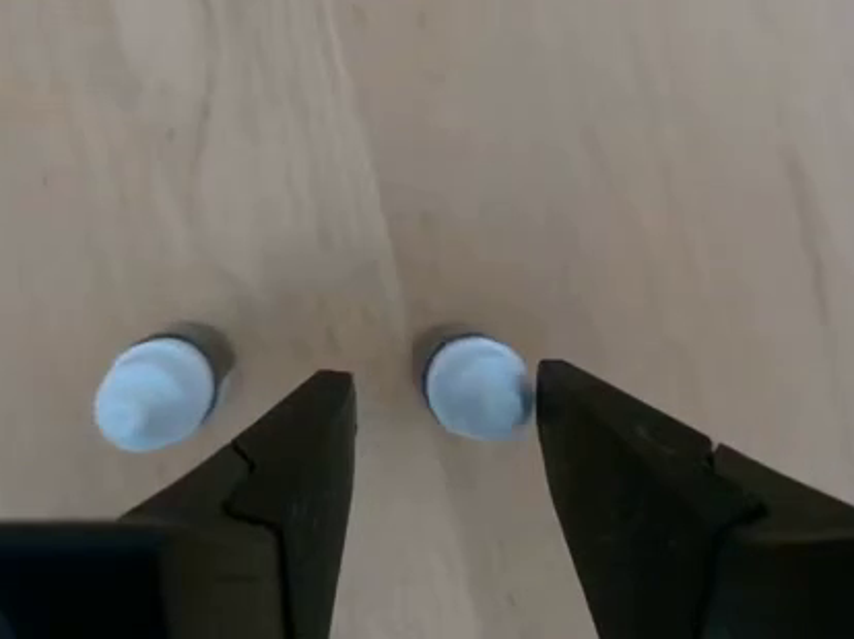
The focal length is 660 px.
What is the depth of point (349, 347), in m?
0.14
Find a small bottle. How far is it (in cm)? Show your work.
Pixel: (157, 398)
Opposite edges: (141, 342), (188, 436)
Size in pixels = √((188 - 141)² + (436 - 342)²) = 105 px
True size ≈ 1.7 cm
Depth = focal length × true size / size in pixels = 660 × 1.7 / 105 = 10.7 cm
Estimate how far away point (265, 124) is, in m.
0.14
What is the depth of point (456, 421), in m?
0.11
